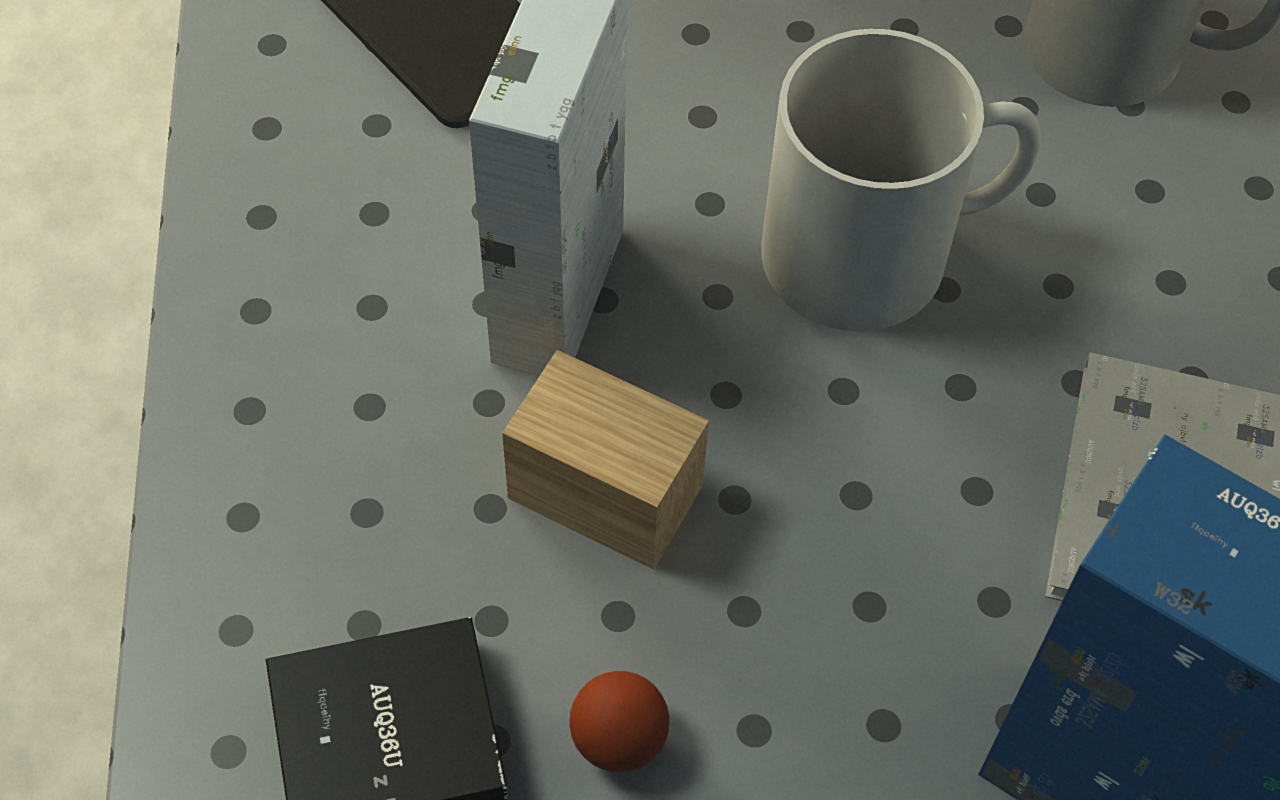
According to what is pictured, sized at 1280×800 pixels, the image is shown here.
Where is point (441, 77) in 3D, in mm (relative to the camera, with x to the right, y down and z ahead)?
(-97, -158, 953)

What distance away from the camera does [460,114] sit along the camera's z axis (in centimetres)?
94.1

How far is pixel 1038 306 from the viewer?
900mm

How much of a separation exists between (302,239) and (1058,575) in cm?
37.8

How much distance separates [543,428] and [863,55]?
22.1 centimetres

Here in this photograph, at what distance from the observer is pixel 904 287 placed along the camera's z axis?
867mm

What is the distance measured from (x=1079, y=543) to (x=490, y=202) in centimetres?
28.8

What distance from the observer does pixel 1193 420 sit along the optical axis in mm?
856

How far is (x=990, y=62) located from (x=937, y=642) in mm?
320

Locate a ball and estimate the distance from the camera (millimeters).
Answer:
[619, 721], 751 millimeters

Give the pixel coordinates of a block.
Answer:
(605, 458)

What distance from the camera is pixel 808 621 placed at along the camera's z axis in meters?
0.816

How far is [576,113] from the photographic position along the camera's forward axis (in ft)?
2.434

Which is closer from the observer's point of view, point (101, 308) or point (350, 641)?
point (350, 641)

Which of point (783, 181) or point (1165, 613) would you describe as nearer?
point (1165, 613)

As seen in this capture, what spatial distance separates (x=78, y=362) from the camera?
1.936 m

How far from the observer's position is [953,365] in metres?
0.883

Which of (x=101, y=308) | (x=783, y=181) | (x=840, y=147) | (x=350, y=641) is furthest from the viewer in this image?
(x=101, y=308)

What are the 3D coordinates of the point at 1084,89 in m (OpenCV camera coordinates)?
(0.219, -0.153, 0.955)
